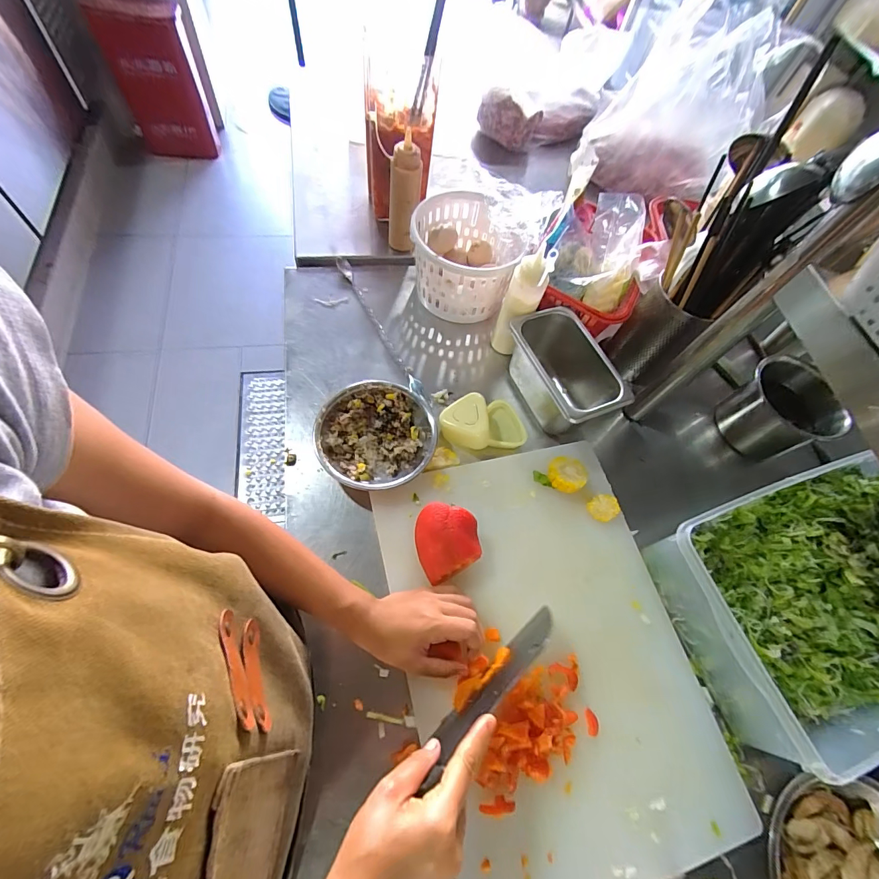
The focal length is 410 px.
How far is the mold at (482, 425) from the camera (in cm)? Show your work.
Opposite edges: (439, 427), (523, 424)
True size ≈ 11.6 cm
Apparent size = √((523 - 439)² + (427 - 424)²) = 84 px
Depth = focal length × true size / apparent size = 410 × 11.6 / 84 = 56.6 cm
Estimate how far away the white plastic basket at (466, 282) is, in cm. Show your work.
Opposite edges: (467, 190), (467, 324)
True size ≈ 21.0 cm
Apparent size = 324 - 190 = 134 px
Depth = focal length × true size / apparent size = 410 × 21.0 / 134 = 64.3 cm
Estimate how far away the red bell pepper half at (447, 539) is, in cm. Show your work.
Opposite edges: (437, 502), (437, 585)
True size ≈ 9.6 cm
Apparent size = 585 - 502 = 83 px
Depth = focal length × true size / apparent size = 410 × 9.6 / 83 = 47.4 cm
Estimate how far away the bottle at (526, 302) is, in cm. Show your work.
Opposite edges: (544, 244), (498, 352)
True size ≈ 16.4 cm
Apparent size = √((544 - 498)² + (352 - 244)²) = 117 px
Depth = focal length × true size / apparent size = 410 × 16.4 / 117 = 57.5 cm
